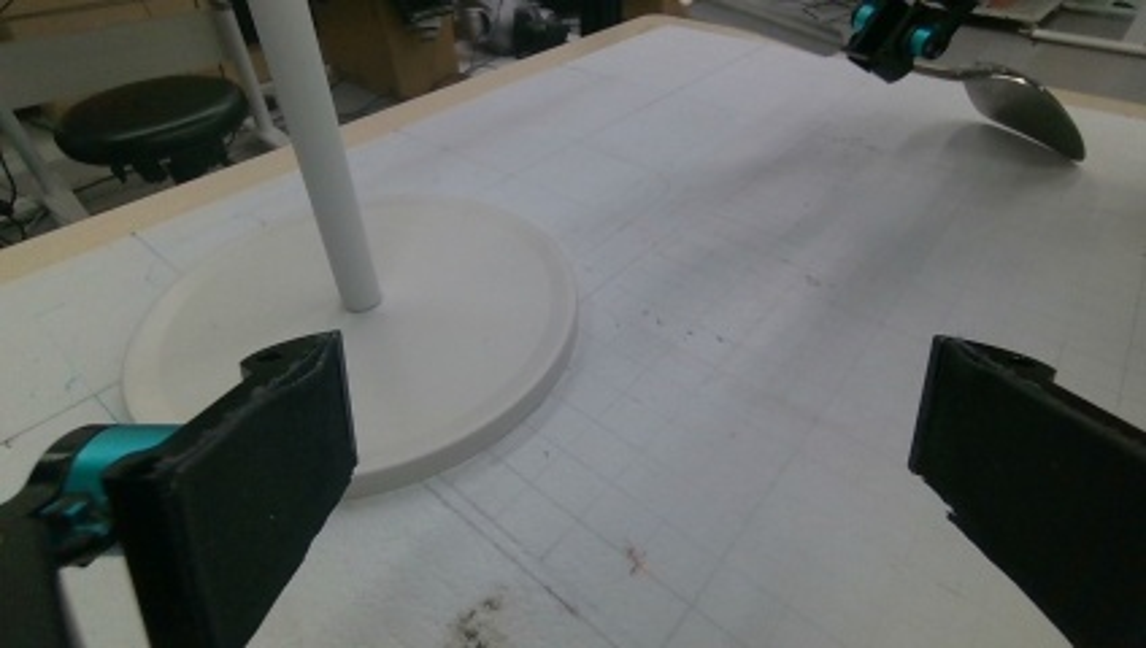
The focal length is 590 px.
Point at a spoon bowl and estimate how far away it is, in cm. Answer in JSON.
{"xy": [1031, 114], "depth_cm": 42.1}
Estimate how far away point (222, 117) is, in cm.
104.8
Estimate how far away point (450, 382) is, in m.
0.25
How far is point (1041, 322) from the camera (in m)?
0.29
